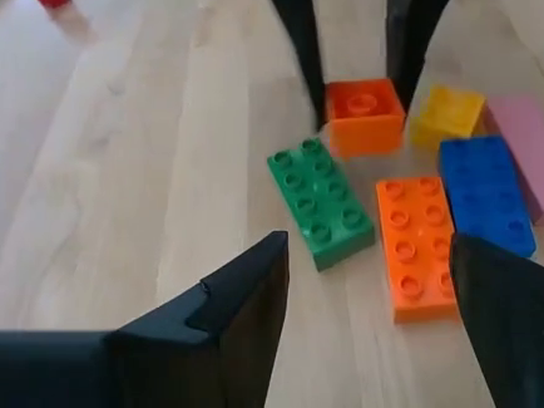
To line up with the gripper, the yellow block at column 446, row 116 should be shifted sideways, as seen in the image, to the left.
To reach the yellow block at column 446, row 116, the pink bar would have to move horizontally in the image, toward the left.
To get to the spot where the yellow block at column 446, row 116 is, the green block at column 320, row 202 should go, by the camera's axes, 6.7 cm to the right, 4.5 cm up and 2.2 cm forward.
